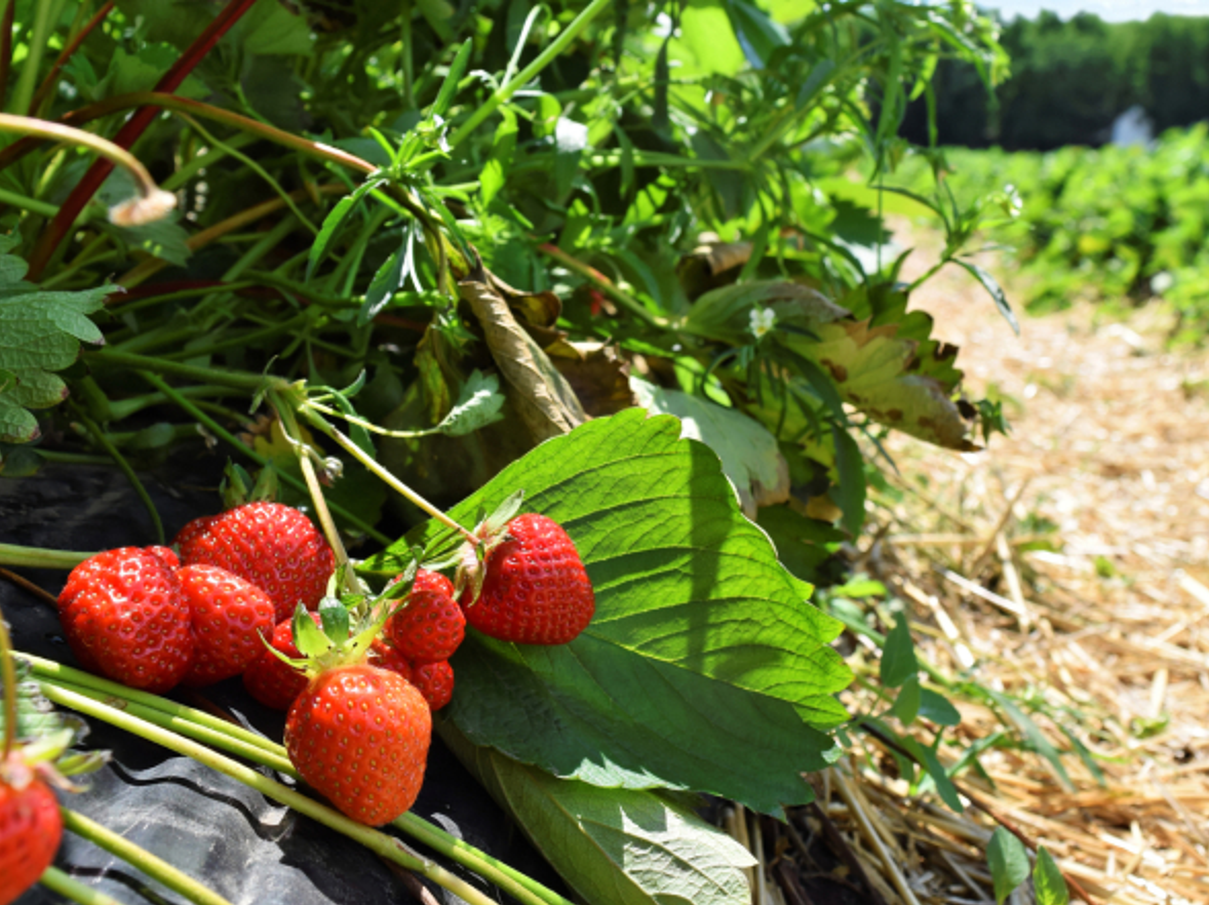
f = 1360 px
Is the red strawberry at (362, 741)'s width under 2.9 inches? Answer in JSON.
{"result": true}

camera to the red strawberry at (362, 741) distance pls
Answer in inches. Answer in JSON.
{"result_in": 10.6}

